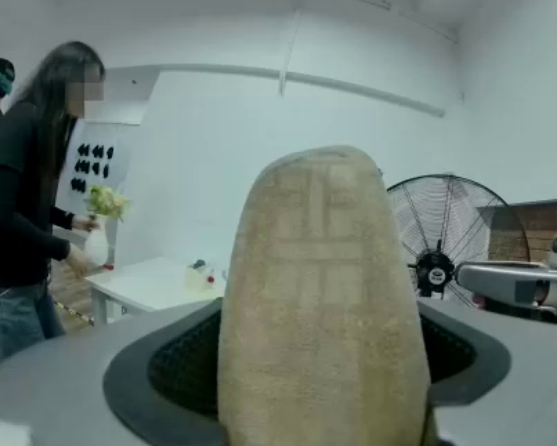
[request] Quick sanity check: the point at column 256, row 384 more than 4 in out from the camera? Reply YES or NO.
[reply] NO.
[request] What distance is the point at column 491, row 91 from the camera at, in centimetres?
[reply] About 77.9 cm.
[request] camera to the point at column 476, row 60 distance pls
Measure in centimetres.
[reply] About 84.9 cm.
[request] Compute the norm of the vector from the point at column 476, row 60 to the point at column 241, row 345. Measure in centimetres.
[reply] About 206.7 cm.
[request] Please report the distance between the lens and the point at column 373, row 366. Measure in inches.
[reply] About 2.7 in.
